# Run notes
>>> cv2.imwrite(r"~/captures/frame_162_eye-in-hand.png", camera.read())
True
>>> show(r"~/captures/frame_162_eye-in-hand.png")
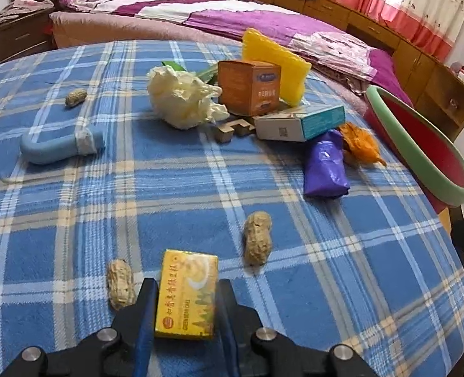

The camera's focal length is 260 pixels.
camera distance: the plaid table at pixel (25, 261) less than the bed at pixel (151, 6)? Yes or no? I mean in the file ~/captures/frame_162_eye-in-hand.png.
yes
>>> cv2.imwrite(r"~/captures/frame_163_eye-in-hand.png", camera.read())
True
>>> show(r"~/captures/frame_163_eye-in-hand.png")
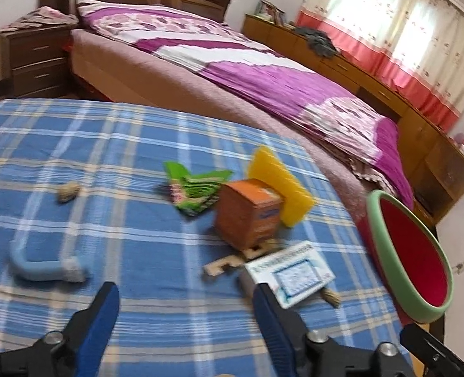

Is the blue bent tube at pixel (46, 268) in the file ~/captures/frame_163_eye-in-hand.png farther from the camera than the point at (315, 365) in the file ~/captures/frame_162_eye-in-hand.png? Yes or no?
yes
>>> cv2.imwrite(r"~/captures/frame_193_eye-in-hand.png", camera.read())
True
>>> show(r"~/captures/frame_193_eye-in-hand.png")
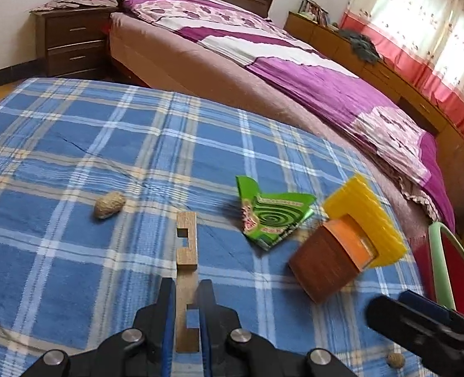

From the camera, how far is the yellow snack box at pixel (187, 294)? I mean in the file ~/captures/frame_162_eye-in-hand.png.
10.8 centimetres
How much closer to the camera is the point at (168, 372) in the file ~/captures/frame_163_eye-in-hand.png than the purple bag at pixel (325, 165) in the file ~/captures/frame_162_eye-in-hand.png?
6.0 centimetres
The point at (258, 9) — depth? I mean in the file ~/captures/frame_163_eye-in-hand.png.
298.2 centimetres
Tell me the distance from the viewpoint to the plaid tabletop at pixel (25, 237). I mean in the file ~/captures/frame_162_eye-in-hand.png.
11.5 centimetres
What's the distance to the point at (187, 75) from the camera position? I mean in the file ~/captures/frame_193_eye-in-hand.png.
97.8 centimetres
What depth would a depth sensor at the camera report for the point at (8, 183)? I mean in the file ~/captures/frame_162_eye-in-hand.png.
13.5 centimetres
